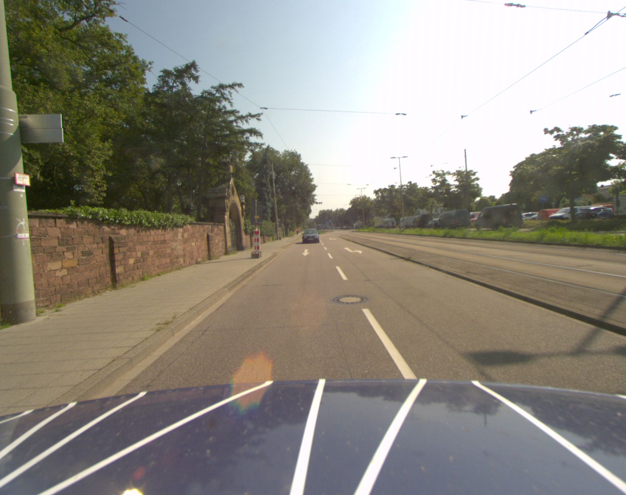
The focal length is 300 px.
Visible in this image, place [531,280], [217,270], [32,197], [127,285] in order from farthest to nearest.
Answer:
[32,197] > [217,270] > [127,285] > [531,280]

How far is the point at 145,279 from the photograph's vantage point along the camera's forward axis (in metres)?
9.74

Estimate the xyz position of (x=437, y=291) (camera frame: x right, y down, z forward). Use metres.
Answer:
(2.99, 1.04, 7.11)

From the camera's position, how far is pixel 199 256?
14.3 meters

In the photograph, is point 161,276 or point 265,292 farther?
point 161,276

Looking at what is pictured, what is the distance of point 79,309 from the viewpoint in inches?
268

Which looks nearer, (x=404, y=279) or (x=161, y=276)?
(x=404, y=279)

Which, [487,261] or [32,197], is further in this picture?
[32,197]

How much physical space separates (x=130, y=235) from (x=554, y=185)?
32328 millimetres

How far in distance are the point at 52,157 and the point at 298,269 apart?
10851 millimetres

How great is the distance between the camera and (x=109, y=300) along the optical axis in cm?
758

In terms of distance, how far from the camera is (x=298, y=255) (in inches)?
695

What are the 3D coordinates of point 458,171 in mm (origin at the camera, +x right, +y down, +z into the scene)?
(21334, -11148, 42343)

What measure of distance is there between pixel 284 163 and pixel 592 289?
173 ft

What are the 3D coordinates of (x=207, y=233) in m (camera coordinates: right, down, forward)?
(-5.38, -0.75, 15.49)

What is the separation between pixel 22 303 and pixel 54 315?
4.15 ft

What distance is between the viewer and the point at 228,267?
506 inches

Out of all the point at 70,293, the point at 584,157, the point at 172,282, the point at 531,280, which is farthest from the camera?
the point at 584,157

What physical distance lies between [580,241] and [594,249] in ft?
2.85

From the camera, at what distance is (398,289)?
295 inches

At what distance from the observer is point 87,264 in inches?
292

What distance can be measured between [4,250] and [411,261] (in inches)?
459

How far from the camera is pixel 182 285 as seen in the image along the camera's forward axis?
9215mm
